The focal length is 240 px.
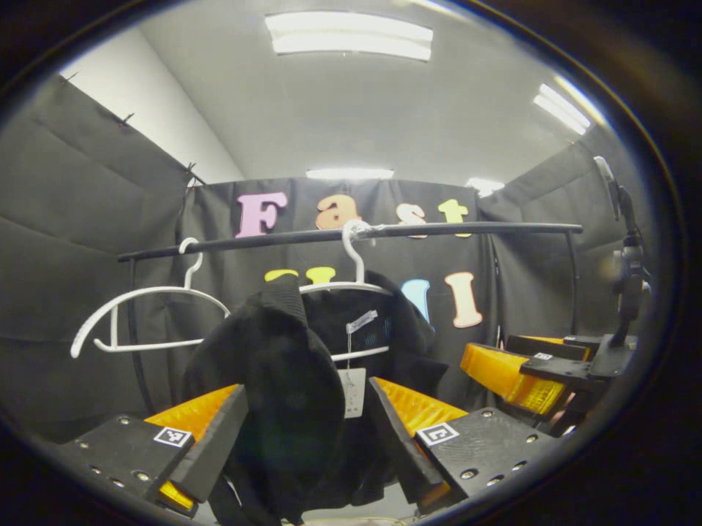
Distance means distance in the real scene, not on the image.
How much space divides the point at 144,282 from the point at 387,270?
44.23 inches

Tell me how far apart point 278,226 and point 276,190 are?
0.941 ft

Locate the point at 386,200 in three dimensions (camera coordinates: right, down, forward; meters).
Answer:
(0.221, -0.415, 1.335)

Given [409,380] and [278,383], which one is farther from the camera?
[409,380]

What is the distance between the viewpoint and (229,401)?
10.5cm

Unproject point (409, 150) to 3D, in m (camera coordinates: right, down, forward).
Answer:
(0.722, -1.406, 2.304)

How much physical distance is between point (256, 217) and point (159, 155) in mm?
758

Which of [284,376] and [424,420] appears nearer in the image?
[424,420]

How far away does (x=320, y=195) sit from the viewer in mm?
1287

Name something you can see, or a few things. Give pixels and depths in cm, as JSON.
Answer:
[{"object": "rail", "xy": [305, 238], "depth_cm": 34.7}, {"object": "black garment", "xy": [283, 380], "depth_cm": 16.7}]

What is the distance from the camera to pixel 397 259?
3.582 feet

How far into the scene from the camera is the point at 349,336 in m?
0.324

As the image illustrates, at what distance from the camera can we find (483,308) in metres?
1.112

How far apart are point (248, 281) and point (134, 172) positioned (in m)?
0.891

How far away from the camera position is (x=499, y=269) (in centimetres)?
117.0

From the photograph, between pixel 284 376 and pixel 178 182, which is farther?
pixel 178 182

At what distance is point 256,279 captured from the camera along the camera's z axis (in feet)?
3.354

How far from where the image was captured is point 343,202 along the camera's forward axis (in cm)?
127.6
